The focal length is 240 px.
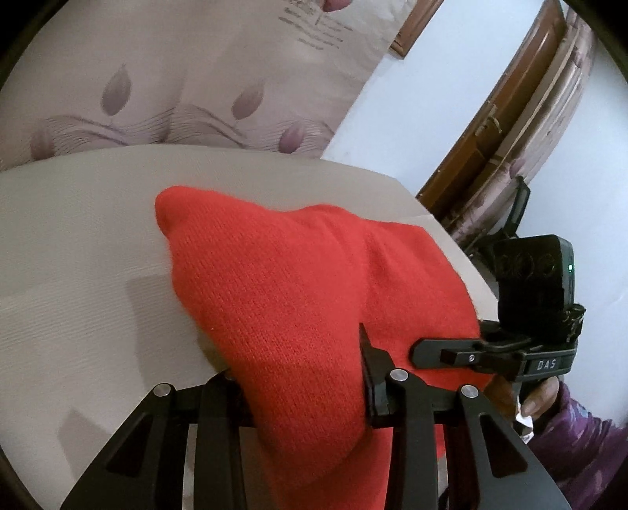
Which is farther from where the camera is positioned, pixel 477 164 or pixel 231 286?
pixel 477 164

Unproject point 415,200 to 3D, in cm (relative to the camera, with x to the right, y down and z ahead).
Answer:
(30.6, -19.7, 67.4)

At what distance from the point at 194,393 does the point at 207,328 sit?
25mm

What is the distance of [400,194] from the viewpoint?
0.645 m

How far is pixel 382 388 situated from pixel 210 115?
0.431 meters

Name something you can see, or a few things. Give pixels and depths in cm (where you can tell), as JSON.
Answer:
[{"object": "plain white wall", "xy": [412, 110], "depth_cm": 52.3}, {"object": "pale grey table", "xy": [79, 220]}, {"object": "mauve curtain", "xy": [177, 90], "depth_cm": 25.5}]

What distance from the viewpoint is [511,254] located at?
163 millimetres

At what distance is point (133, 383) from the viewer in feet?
0.409

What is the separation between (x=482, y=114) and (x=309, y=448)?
1.078m

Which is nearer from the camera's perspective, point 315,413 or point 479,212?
point 315,413

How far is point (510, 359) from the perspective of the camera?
3.91 inches

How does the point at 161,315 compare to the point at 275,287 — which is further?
the point at 161,315

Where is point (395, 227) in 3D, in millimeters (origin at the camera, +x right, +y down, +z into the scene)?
(73, -34, 208)

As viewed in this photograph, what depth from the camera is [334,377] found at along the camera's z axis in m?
0.075

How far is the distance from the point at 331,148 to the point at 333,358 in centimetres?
56.0

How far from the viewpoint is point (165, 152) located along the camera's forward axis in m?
0.306

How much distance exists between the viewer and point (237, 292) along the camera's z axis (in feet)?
0.257

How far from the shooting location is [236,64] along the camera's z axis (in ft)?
0.841
